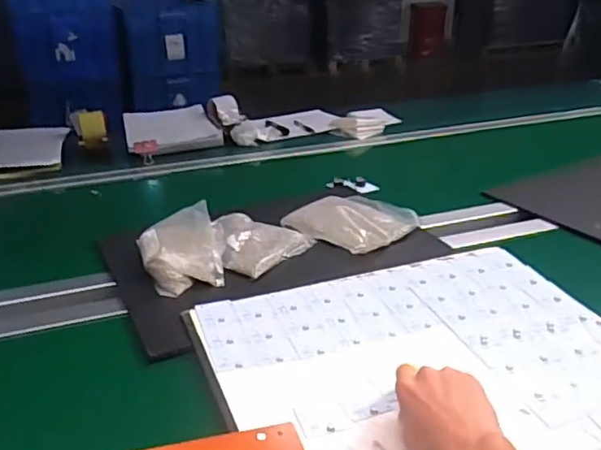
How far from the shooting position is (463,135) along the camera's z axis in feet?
4.84

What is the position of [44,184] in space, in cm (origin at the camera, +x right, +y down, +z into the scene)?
(-52.9, -8.3, 120.3)

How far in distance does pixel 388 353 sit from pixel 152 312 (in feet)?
1.00

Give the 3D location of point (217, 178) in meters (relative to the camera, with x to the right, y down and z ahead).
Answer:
(-0.193, -0.109, 1.375)

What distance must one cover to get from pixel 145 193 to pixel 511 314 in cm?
81.6

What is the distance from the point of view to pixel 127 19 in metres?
2.29

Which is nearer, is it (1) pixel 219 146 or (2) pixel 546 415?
(2) pixel 546 415

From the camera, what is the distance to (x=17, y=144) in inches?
52.14

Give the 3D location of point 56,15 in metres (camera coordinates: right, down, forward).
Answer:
(-0.936, -0.807, 2.238)

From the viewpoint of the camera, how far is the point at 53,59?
2.31m

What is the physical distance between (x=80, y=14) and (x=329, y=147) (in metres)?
1.38

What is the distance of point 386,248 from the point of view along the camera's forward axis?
90.9 cm

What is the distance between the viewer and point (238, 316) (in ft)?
2.43

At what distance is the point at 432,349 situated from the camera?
693mm

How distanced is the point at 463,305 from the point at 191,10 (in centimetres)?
198.8

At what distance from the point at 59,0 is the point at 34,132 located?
111.3 centimetres

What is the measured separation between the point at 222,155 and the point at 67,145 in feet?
1.15

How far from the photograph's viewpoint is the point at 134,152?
4.250 feet

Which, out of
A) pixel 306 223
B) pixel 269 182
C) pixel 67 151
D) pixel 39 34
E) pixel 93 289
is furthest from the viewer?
pixel 39 34

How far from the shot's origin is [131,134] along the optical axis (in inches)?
54.17

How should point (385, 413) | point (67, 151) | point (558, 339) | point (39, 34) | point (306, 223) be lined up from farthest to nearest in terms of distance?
point (39, 34)
point (67, 151)
point (306, 223)
point (558, 339)
point (385, 413)

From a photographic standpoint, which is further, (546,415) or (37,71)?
(37,71)

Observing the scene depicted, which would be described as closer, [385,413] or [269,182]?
[385,413]
